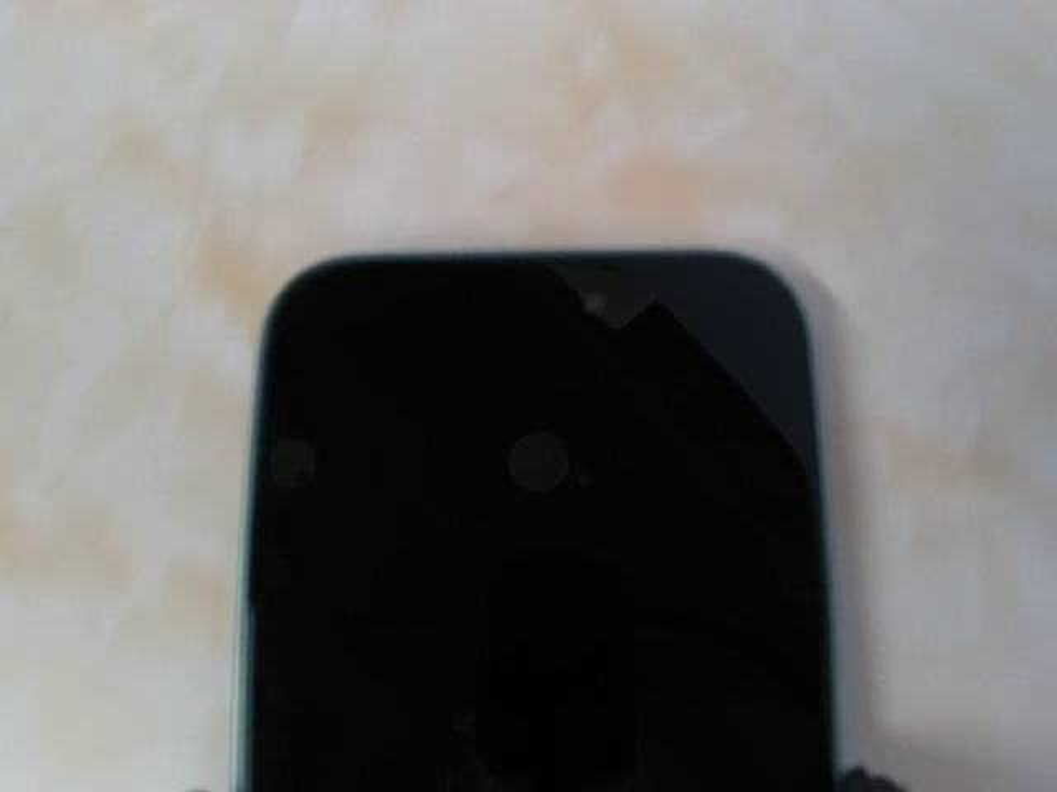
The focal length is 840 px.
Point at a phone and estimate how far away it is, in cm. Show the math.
Pixel: (534, 565)
Edges: (248, 521), (821, 521)
Span in pixels = 821 - 248 = 573 px
Actual span ≈ 6.8 cm
Distance from the camera = focal length * actual span / span in pixels = 840 * 6.8 / 573 = 10.0 cm
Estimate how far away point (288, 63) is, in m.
0.129
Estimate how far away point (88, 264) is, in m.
0.120
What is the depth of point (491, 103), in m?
0.126
